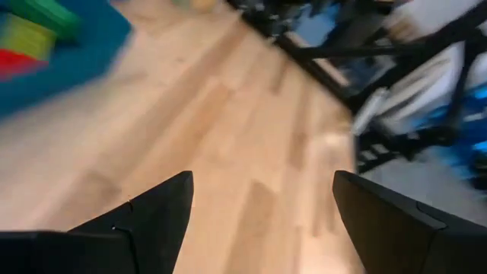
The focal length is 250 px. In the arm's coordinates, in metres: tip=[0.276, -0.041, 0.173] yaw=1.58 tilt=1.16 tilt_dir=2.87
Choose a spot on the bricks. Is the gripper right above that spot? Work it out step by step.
Bricks: at (27, 34)
Where the gripper would land: (148, 270)
Error right in the image: about -0.190 m
Error up in the image: about 0.196 m
Image right, in the arm's axes = (cos(yaw), sin(yaw)) = (cos(1.58), sin(1.58)) = (-0.009, 1.000)
Image up, in the arm's axes = (-sin(yaw), cos(yaw)) = (-1.000, -0.009)
Move = error right * image right + error up * image up = -0.190 * (-0.009, 1.000) + 0.196 * (-1.000, -0.009) = (-0.194, -0.192) m
Target = tip + move = (0.276, -0.041) + (-0.194, -0.192) = (0.082, -0.233) m
Distance to move = sqrt((-0.194)^2 + (-0.192)^2) = 0.273 m
Lined up (within 0.02 m)? 0.273 >= 0.02, so no
